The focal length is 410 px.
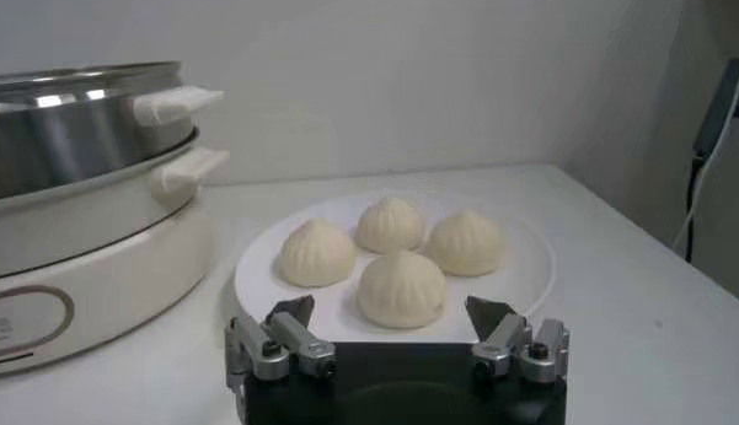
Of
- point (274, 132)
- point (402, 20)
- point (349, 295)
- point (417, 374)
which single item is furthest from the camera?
point (274, 132)

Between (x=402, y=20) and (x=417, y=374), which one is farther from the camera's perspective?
(x=402, y=20)

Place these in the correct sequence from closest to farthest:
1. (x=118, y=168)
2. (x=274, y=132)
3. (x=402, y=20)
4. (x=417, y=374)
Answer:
1. (x=417, y=374)
2. (x=118, y=168)
3. (x=402, y=20)
4. (x=274, y=132)

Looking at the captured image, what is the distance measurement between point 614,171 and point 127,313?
79.9 centimetres

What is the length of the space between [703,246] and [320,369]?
0.750 metres

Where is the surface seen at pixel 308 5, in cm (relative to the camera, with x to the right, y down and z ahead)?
(-9.4, -31.6, 61.9)

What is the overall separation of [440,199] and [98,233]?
406mm

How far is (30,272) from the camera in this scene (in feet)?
0.994

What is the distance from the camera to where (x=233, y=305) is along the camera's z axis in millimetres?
391

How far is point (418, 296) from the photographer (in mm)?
330

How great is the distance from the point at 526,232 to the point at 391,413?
36.2cm

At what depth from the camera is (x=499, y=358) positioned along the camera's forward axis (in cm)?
14.8

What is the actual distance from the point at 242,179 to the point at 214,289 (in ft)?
1.146

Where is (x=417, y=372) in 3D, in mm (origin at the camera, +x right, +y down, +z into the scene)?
(18, 59, 149)

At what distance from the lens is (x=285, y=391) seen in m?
0.137

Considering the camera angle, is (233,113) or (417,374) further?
(233,113)

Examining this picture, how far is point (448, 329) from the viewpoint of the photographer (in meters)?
0.321

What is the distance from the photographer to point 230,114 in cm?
68.6

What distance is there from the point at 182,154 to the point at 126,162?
0.062m

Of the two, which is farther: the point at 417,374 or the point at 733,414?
the point at 733,414

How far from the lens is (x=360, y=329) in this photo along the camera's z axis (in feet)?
1.089

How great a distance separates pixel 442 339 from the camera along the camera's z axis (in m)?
0.311

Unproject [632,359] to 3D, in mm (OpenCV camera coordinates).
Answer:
(190, 106, 291)
